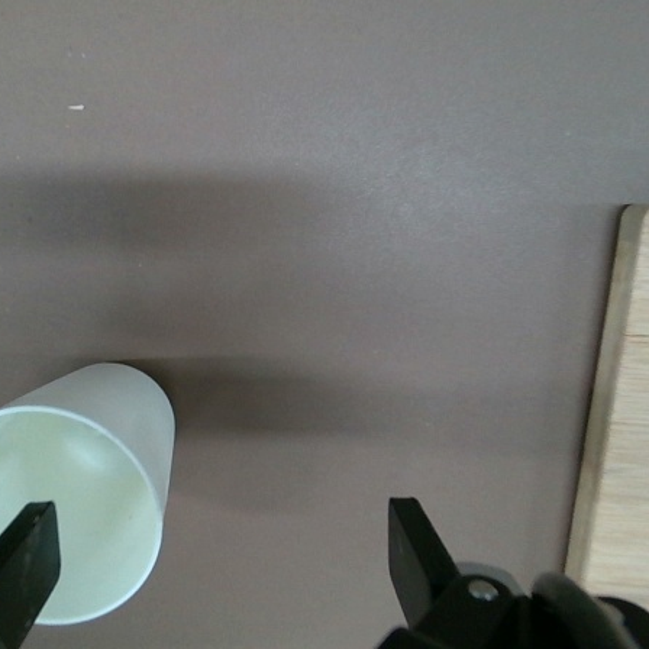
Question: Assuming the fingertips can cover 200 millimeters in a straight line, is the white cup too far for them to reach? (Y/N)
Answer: N

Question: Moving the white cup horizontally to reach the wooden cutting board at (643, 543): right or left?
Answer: right

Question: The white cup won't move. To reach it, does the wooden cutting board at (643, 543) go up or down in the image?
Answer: up

